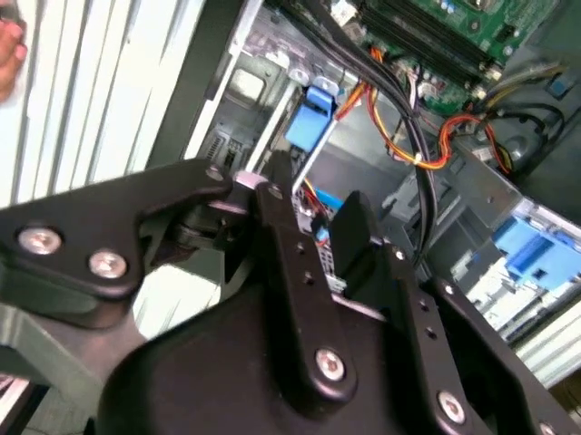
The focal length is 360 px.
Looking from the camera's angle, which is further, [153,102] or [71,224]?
[153,102]

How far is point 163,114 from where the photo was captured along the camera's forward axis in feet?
0.72

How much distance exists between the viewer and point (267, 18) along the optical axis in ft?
1.11

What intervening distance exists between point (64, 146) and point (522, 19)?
49.7cm

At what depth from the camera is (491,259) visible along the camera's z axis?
0.26m

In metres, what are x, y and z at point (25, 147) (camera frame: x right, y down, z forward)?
(-0.308, -0.080, 0.415)

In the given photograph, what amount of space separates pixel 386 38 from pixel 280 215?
292mm

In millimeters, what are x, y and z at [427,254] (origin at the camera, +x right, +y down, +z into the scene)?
(130, 37, 339)

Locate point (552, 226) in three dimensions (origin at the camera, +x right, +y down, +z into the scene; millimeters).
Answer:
(198, 8, 268)

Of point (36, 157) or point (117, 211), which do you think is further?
point (36, 157)

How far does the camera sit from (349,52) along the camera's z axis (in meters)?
0.28

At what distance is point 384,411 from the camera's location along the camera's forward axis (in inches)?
2.71

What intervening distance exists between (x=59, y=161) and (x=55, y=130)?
0.131ft

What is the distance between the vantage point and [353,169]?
0.42 m

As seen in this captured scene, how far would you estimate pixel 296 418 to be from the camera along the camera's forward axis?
0.06 m

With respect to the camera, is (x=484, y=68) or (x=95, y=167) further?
(x=95, y=167)

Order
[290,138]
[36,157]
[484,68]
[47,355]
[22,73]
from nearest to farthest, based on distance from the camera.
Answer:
1. [47,355]
2. [290,138]
3. [484,68]
4. [22,73]
5. [36,157]

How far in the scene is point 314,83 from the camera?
225 millimetres

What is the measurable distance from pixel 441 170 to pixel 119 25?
355mm

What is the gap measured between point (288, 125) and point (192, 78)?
2.66 inches

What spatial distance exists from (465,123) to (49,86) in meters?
0.44

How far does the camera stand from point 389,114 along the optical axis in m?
0.39

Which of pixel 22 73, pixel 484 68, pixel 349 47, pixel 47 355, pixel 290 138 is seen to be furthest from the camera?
pixel 22 73
